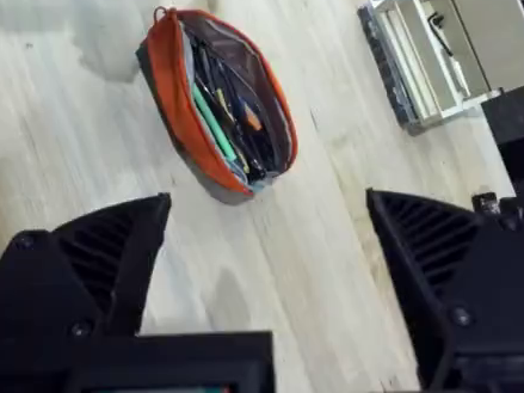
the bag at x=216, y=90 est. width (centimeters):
14
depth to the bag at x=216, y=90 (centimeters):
52
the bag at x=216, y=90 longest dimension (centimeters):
22
